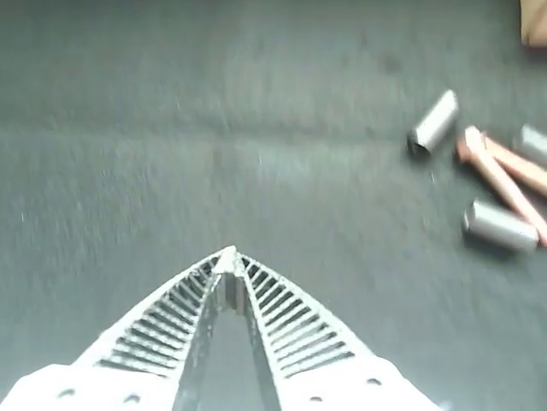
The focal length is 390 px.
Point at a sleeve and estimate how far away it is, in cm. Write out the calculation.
Position in the image: (435, 122)
Edges: (410, 154), (457, 99)
Apparent size = sqrt((457 - 410)**2 + (154 - 99)**2) = 72 px
Physical size ~ 4.5 cm
Distance = focal length * physical size / apparent size = 390 * 4.5 / 72 = 24.4 cm
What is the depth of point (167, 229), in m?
0.248
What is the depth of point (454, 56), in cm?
25.2
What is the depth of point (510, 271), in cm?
22.3
